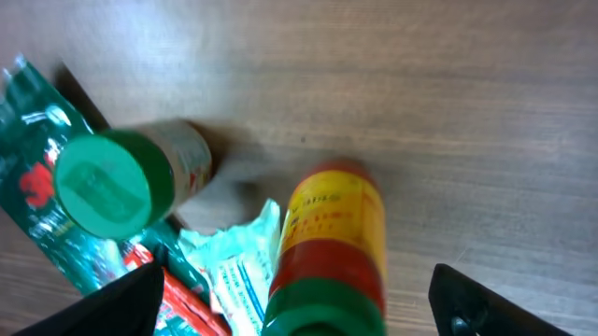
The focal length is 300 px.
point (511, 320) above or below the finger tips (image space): below
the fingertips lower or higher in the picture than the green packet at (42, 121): lower
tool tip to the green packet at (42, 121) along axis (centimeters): 16.8
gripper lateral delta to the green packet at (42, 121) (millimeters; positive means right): -211
